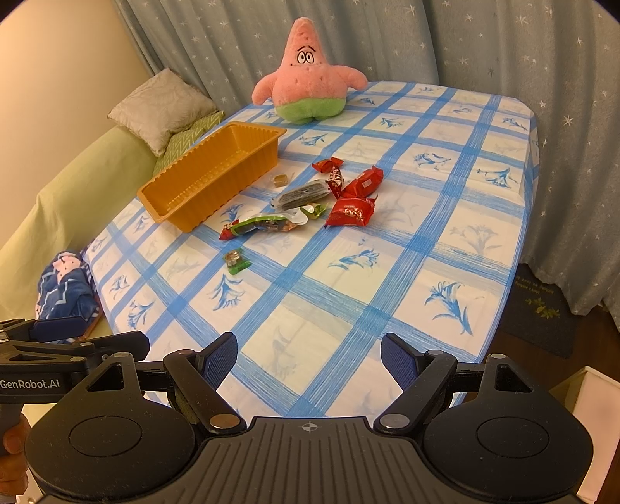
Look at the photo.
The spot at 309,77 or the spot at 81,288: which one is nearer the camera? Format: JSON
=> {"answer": "spot at 309,77"}
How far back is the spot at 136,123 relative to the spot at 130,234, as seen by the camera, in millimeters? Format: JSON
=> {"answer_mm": 558}
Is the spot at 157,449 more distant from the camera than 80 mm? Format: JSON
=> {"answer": false}
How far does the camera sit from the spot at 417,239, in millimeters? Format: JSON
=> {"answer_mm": 321}
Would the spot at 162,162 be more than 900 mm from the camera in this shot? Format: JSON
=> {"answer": true}
